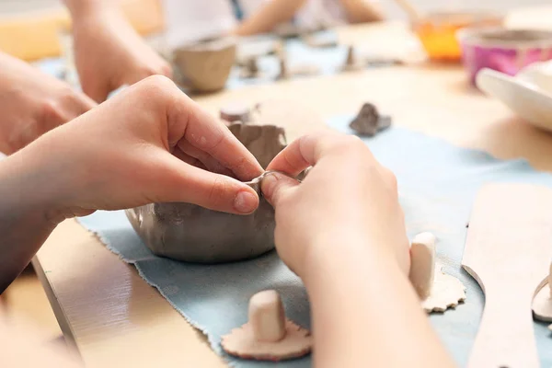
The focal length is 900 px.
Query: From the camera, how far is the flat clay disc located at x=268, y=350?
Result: 46.9 cm
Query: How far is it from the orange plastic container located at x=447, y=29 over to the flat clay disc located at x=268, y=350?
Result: 72.8 cm
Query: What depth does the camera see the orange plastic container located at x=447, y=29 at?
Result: 110.6 cm
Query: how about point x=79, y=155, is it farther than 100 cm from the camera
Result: No
